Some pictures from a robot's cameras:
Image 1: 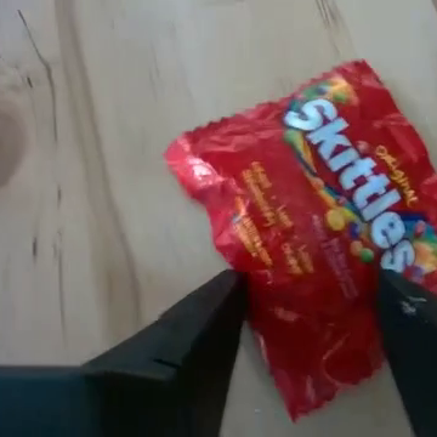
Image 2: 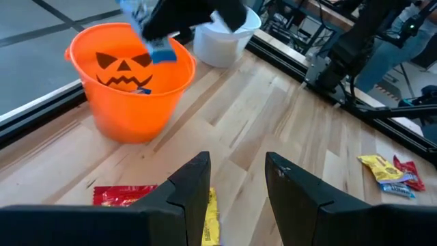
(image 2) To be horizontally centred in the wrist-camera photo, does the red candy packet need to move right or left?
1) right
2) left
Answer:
1) right
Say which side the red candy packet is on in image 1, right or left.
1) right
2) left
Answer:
1) right
